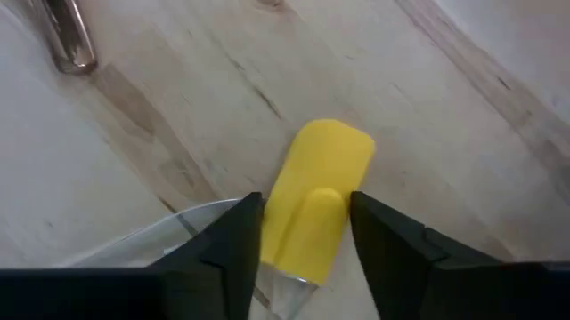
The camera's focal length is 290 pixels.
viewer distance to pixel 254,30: 3.5in.
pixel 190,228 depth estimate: 3.6in.
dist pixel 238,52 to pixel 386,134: 2.1in.
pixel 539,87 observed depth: 3.8in.
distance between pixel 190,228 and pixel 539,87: 4.9in.
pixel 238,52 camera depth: 3.5in.
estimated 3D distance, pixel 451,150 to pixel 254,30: 3.0in.
